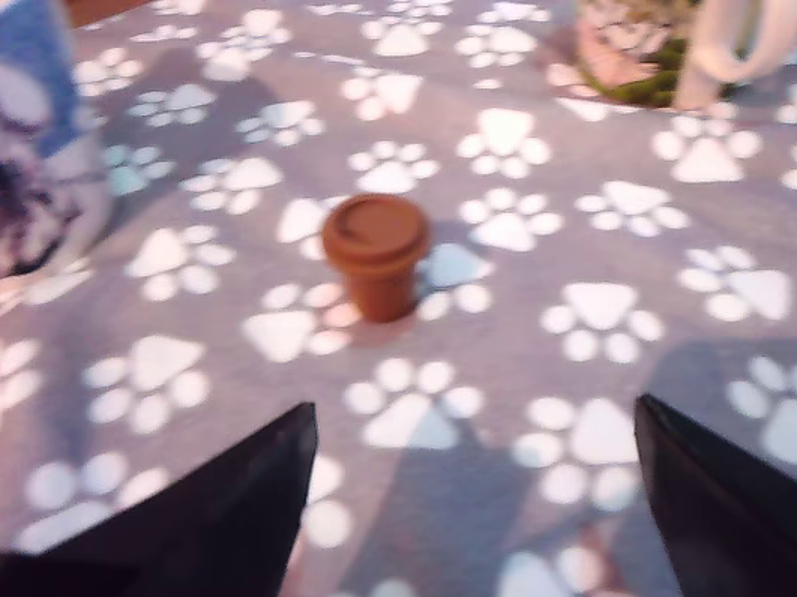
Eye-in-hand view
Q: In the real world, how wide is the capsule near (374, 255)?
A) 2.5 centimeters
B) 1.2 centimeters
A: A
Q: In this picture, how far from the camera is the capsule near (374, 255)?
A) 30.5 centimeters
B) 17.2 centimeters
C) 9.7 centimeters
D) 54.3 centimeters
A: B
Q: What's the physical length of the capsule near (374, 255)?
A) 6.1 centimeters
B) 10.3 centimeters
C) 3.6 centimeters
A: C
